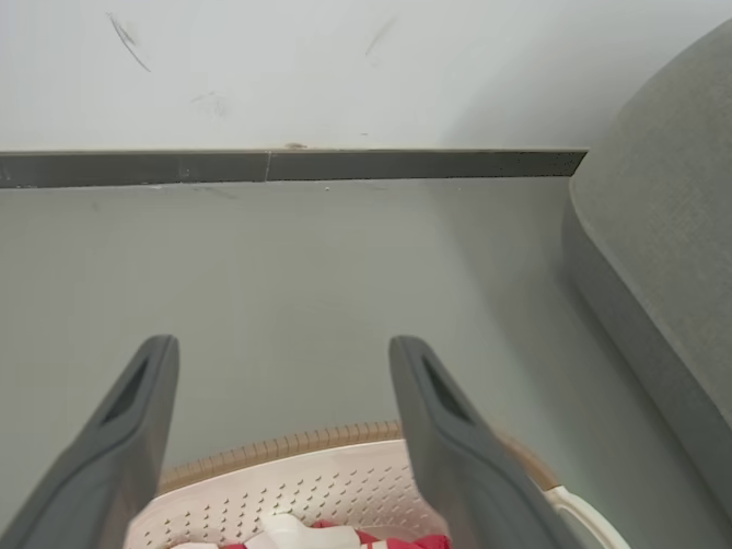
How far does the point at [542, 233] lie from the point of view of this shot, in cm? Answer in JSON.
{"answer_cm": 77}
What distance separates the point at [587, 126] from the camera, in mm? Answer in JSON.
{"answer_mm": 811}
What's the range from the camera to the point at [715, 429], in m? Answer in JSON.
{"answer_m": 0.48}
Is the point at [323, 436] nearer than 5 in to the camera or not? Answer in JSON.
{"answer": false}
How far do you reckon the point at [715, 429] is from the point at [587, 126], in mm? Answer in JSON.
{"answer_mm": 474}
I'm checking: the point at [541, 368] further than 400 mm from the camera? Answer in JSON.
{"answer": true}
